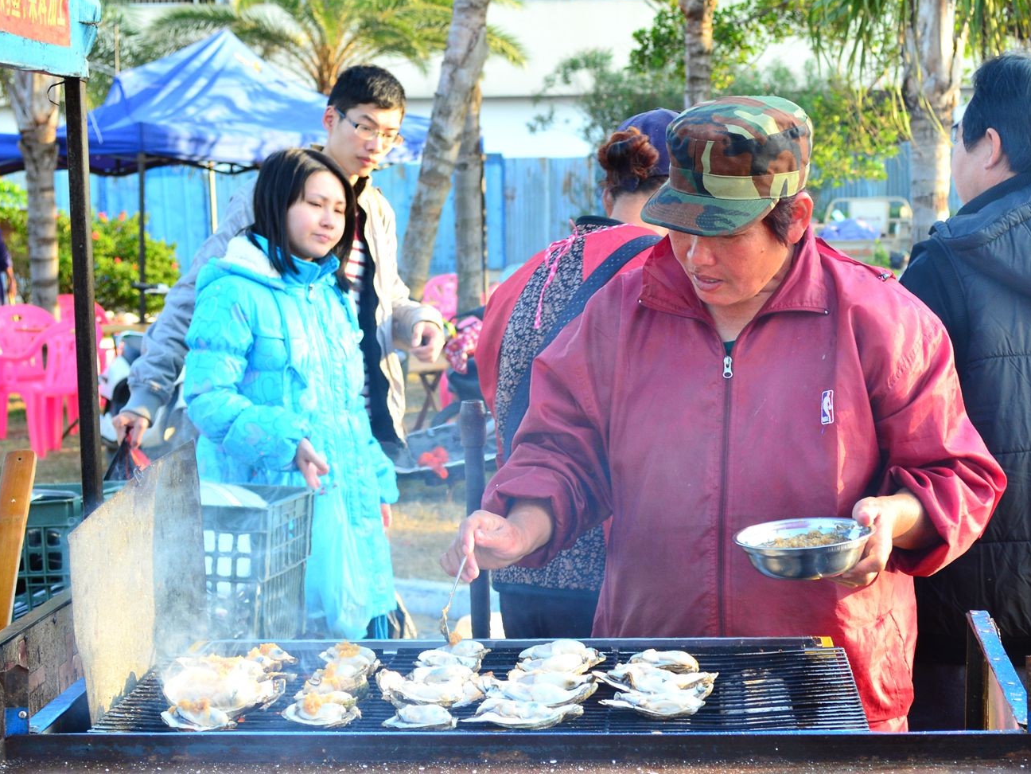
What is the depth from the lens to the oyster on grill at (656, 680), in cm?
229.3
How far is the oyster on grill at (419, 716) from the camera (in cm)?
224.4
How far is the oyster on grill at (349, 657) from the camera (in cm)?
255.7
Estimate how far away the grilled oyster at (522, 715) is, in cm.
221.9
